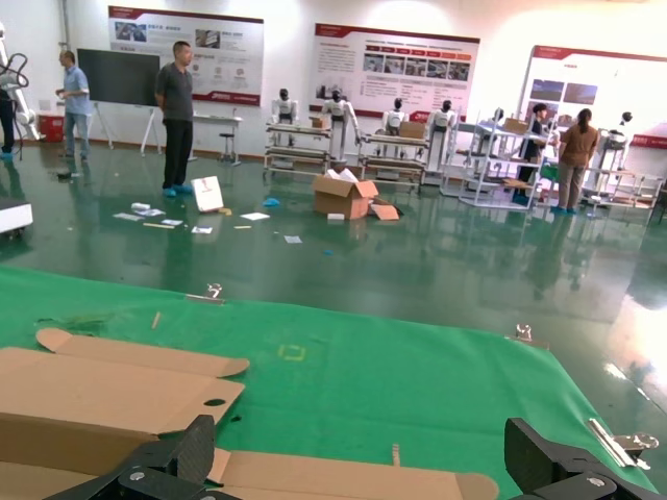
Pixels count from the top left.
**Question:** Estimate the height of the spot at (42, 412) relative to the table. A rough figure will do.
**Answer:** It's 4 centimeters up.

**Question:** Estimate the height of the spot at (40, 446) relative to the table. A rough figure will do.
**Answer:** It's 2 centimeters up.

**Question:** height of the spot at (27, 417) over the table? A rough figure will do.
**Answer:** It's 5 centimeters up.

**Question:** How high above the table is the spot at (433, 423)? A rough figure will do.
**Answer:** Its height is 0 centimeters.

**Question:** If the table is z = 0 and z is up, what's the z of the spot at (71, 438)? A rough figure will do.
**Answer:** It's 3 centimeters up.

